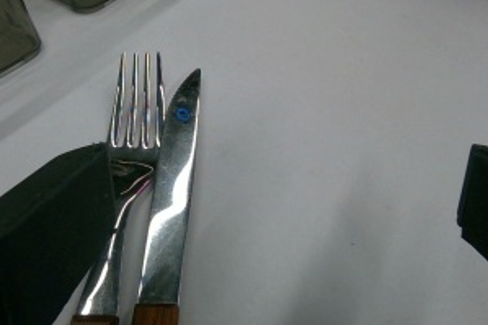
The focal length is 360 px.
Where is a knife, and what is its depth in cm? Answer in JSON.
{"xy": [157, 309], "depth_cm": 10.8}
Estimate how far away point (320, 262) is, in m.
0.13
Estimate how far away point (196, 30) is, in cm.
20.3
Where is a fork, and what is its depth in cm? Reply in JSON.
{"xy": [133, 152], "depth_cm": 14.6}
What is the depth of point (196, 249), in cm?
12.7
